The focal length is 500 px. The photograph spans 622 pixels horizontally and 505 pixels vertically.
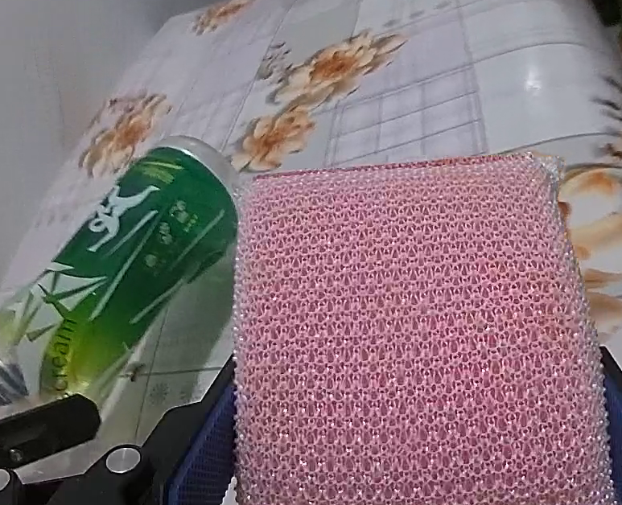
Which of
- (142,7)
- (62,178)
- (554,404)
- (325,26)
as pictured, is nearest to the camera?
(554,404)

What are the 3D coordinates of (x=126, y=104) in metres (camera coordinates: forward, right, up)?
(0.589, -0.245, 0.184)

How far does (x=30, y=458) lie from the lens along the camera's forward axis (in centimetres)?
14.5

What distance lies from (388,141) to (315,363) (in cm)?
21.5

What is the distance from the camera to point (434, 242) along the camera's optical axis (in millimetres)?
104

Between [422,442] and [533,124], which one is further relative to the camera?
[533,124]

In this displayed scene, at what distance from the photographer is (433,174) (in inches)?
4.51

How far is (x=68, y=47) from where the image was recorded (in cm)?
61.0

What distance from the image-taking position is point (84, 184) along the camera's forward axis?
0.498 m

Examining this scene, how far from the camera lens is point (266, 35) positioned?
0.513 metres

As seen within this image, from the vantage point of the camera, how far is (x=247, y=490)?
9.3 centimetres

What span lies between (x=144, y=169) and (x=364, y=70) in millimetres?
200

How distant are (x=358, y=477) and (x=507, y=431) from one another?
1.19 inches

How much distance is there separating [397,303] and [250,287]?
32 millimetres

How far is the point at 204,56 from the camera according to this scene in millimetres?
575

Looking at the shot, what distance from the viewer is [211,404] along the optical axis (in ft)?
0.313

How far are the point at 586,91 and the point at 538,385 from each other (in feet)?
0.708

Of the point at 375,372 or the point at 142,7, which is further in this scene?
the point at 142,7

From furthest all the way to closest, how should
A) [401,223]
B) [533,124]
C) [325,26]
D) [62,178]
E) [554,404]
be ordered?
1. [62,178]
2. [325,26]
3. [533,124]
4. [401,223]
5. [554,404]

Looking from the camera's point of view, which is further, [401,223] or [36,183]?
[36,183]

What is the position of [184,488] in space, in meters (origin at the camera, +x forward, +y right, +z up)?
(0.075, -0.023, -0.039)

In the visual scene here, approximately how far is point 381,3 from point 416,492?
449 mm

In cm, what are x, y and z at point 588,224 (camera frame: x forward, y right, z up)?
(18.3, 11.5, 1.1)
